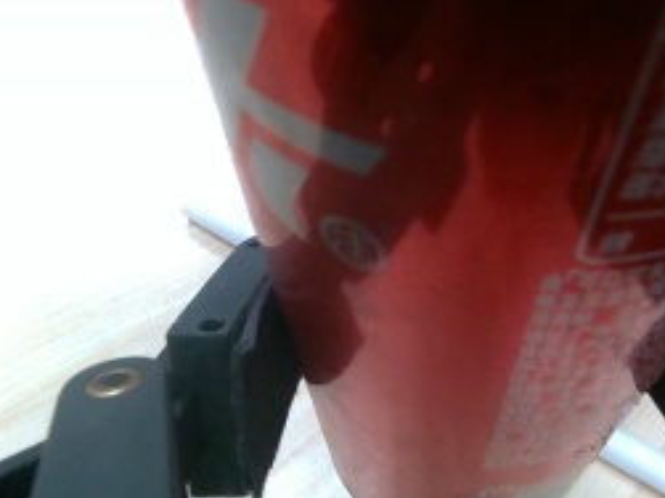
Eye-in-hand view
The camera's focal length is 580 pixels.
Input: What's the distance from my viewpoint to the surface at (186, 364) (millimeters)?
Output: 73 mm
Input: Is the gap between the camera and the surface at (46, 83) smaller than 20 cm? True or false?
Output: false
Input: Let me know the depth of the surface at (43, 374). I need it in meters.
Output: 0.209 m
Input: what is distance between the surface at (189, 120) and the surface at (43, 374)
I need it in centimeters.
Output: 15.6 cm
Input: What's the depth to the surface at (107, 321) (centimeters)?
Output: 22.4 cm
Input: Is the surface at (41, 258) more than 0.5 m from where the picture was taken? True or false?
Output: false
